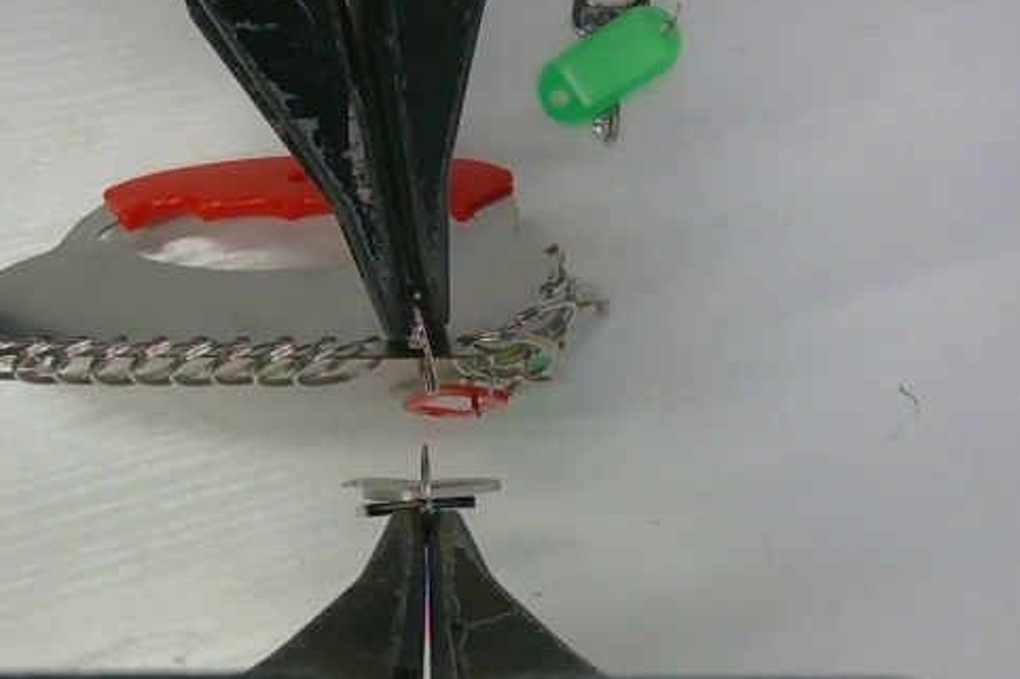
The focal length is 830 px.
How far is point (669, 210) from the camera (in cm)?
25.7
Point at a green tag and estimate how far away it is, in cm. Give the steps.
Location: (625, 53)
Opposite edges: (545, 107), (672, 23)
Size in pixels = √((672 − 545)² + (107 − 23)²) = 152 px
Real size ≈ 4.7 cm
Distance from the camera = focal length × real size ÷ size in pixels = 830 × 4.7 ÷ 152 = 25.7 cm
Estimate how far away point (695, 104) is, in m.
0.26
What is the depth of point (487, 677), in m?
0.08
